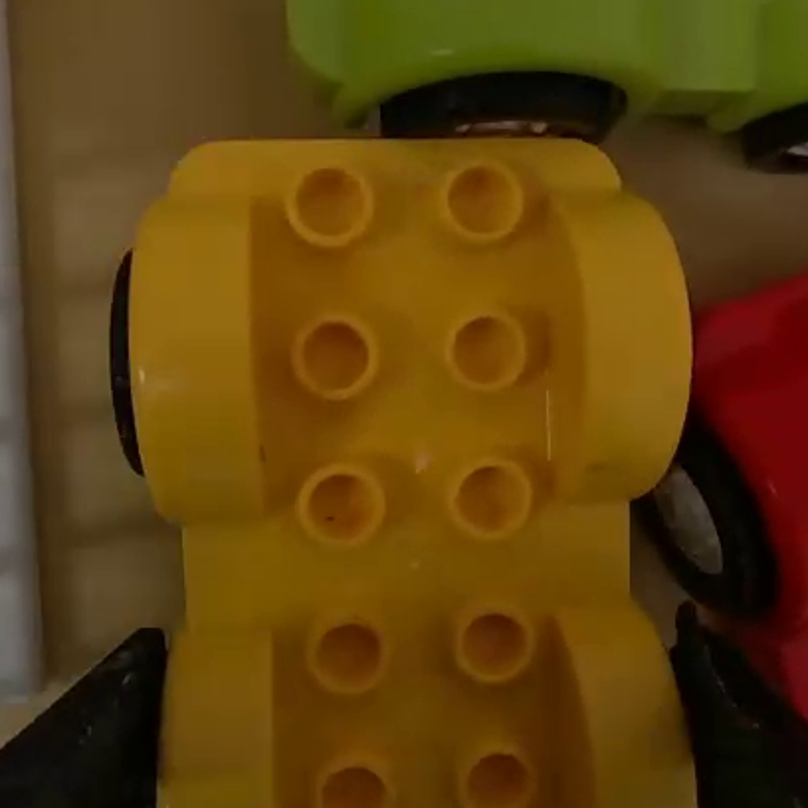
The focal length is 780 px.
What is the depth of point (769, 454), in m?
0.088
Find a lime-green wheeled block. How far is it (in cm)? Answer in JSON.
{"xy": [725, 18], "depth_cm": 8.9}
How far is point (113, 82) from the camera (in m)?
0.101
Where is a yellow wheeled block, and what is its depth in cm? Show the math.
Location: (408, 351)
Edges: (157, 506), (624, 501)
Size in pixels = √((624 − 157)² + (506 − 501)²) = 467 px
Actual size ≈ 4.5 cm
Depth = focal length × actual size / size in pixels = 780 × 4.5 / 467 = 7.5 cm
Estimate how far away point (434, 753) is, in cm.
7.6
